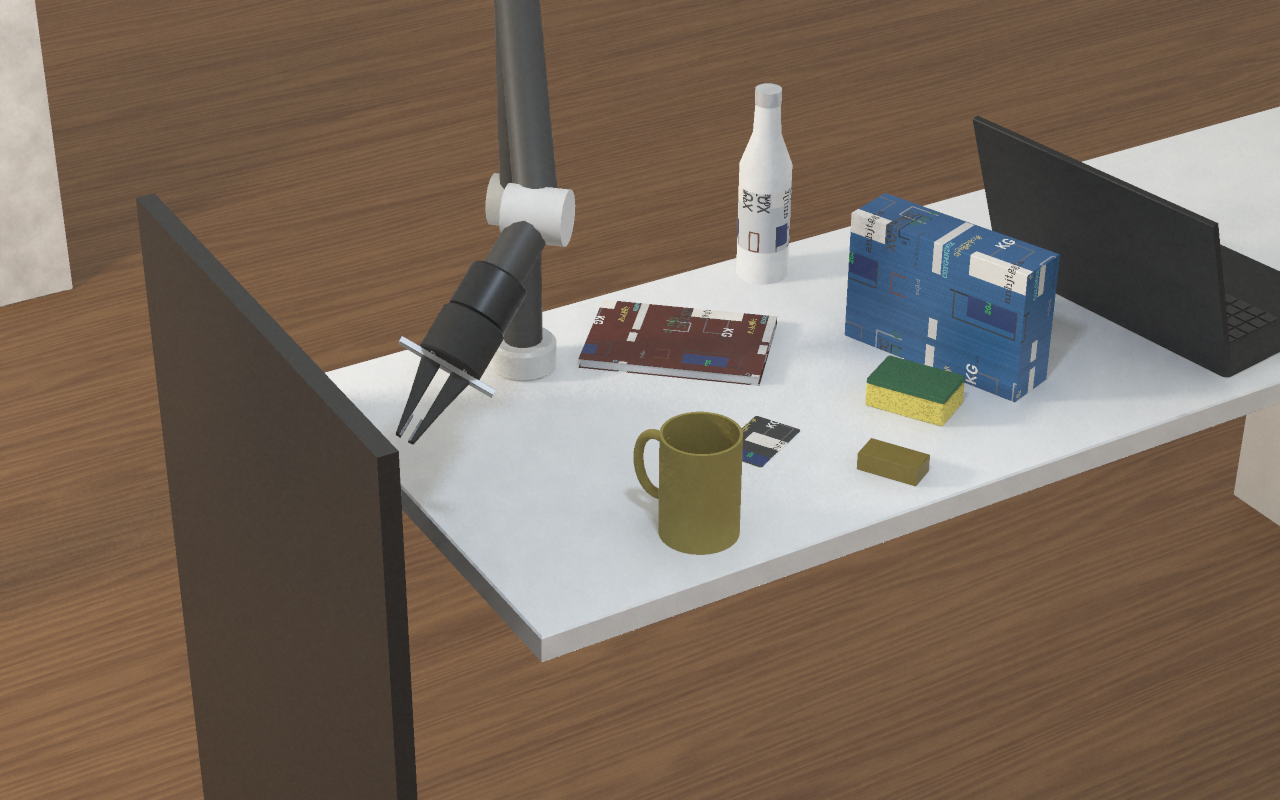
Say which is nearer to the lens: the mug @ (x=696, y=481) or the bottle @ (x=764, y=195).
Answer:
the mug
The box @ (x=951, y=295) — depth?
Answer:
2.55 metres
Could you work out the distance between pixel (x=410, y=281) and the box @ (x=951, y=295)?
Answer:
1.73 metres
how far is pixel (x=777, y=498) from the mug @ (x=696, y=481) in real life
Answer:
0.15 metres
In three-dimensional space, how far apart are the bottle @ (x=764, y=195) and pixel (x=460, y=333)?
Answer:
0.62 metres
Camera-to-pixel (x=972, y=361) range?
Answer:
2.57 metres
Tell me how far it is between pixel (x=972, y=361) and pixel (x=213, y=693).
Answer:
0.90 metres
